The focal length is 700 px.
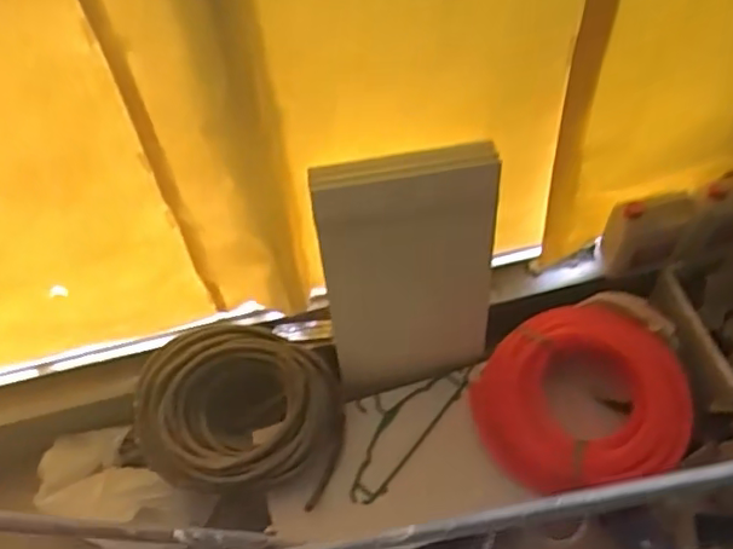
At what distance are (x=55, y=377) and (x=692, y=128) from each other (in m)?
1.475

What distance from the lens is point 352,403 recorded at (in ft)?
5.204

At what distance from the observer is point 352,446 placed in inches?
60.13

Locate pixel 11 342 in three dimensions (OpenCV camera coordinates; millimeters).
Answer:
(-762, 147, 1492)

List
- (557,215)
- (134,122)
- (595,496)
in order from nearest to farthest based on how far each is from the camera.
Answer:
(595,496) → (134,122) → (557,215)

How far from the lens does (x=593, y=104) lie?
50.97 inches

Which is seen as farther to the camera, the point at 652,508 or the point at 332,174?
the point at 652,508

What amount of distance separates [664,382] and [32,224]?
1248 millimetres

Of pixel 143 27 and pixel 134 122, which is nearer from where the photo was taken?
pixel 143 27

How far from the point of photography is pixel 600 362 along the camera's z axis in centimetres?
148.3

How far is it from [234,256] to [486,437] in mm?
659

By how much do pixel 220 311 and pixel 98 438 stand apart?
429 millimetres

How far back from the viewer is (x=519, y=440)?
1.464 m

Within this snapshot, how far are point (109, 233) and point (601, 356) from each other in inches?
40.59

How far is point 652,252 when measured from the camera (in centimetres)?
155.9

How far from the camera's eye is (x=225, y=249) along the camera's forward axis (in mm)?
1400

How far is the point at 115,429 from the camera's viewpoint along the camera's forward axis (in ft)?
5.392

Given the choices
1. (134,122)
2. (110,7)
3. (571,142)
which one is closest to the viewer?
(110,7)

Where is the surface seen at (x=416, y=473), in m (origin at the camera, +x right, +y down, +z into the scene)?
(0.107, 0.425, 1.486)

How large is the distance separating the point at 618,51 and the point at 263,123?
24.36 inches

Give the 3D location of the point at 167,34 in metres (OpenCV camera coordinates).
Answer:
(-0.282, -0.340, 0.986)

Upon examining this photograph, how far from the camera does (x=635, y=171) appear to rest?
1.456 m

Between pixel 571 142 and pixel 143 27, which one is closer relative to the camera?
pixel 143 27
